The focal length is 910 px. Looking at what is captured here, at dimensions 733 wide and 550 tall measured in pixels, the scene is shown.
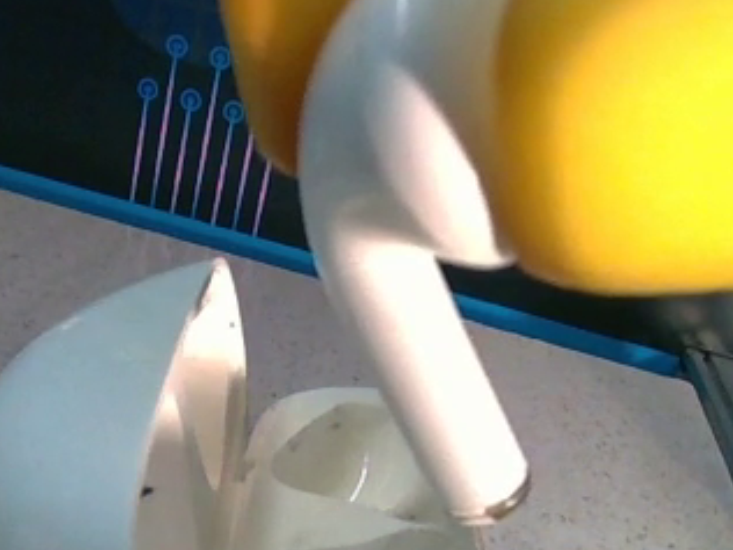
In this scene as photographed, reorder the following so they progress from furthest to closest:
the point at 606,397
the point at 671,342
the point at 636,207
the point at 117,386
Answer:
the point at 671,342
the point at 606,397
the point at 117,386
the point at 636,207

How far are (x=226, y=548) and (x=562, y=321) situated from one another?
2.300ft

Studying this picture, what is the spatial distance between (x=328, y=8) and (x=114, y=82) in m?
0.743

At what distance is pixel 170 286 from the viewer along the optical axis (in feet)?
0.228

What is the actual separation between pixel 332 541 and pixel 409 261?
2.6cm

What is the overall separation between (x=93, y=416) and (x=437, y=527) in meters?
0.025

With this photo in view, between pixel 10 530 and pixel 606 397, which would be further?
pixel 606 397

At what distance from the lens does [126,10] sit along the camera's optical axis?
0.724 m

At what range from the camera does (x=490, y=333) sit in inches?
26.16

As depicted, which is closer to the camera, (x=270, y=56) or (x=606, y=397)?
(x=270, y=56)

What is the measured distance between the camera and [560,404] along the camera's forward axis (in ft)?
1.895

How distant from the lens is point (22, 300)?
53.6cm

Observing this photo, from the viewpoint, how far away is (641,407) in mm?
604

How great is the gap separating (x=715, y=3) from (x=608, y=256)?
0.43 inches

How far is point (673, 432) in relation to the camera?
1.904 ft

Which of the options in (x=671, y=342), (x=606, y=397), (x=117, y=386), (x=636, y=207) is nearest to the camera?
(x=636, y=207)

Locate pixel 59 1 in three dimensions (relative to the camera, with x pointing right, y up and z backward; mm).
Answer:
(-246, 218, -730)

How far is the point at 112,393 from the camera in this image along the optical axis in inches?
2.29

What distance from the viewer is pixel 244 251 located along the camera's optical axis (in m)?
0.737

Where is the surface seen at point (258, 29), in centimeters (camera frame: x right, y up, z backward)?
(-0.5, 1.1, -4.3)

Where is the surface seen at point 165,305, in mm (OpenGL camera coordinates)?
(-15, -2, -67)

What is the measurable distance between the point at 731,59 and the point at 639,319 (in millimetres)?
732

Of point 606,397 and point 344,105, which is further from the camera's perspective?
point 606,397
